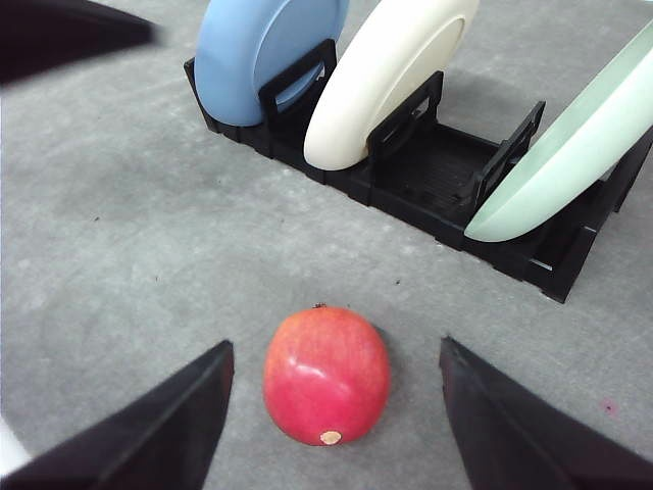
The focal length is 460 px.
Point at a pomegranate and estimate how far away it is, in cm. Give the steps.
Pixel: (327, 377)
Edge pixels: (327, 305), (327, 445)
Size in the image = 445 - 305 = 140 px
True size ≈ 7.8 cm
Depth = focal length * true size / size in the image = 460 * 7.8 / 140 = 25.6 cm
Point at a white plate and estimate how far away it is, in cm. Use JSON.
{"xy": [388, 77], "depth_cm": 30.5}
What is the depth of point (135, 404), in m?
0.090
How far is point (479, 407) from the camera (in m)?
0.097
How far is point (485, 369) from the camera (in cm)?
10.6
